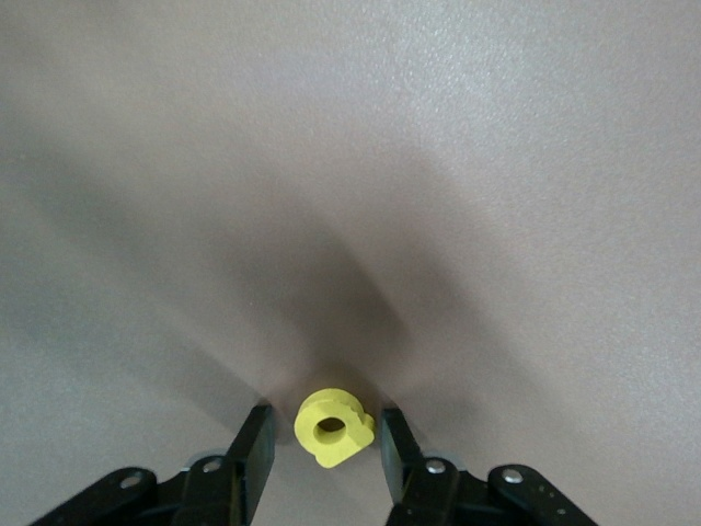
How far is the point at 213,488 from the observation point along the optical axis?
105mm

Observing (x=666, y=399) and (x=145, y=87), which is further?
(x=666, y=399)

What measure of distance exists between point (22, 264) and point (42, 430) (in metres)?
0.07

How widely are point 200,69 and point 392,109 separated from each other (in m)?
0.06

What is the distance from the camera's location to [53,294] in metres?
0.14

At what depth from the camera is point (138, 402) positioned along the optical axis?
0.16 meters

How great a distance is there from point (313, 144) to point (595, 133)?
83 mm

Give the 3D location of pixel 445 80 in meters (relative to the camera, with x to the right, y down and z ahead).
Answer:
(0.026, -0.054, 0.121)

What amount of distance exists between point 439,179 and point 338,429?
0.09 metres

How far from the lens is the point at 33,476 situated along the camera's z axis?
0.17 metres

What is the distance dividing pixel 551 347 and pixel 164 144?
0.14 m

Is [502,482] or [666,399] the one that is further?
[666,399]

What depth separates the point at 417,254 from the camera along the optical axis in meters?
0.14

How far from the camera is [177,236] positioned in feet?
0.45

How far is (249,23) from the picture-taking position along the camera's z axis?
0.391 ft

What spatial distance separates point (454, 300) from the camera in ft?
0.46

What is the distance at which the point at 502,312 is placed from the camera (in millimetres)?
140

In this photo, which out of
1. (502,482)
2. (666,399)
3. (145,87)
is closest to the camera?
(502,482)

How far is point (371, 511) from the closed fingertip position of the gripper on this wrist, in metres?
0.04

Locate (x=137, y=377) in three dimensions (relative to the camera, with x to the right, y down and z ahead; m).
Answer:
(-0.079, 0.040, 0.153)

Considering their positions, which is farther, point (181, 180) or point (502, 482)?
point (181, 180)

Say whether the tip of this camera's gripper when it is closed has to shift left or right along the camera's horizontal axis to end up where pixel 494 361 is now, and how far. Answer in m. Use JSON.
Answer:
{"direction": "right", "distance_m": 0.058}

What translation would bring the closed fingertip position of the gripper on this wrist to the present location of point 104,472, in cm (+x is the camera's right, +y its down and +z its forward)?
(-8.8, 1.9, 0.2)

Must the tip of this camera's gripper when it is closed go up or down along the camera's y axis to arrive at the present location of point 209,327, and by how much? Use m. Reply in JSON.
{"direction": "up", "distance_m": 0.042}

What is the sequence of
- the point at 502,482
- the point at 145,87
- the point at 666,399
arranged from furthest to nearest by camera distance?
the point at 666,399, the point at 145,87, the point at 502,482

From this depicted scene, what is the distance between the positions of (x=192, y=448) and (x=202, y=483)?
60 mm

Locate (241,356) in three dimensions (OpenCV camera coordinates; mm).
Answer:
(-39, 31, 149)
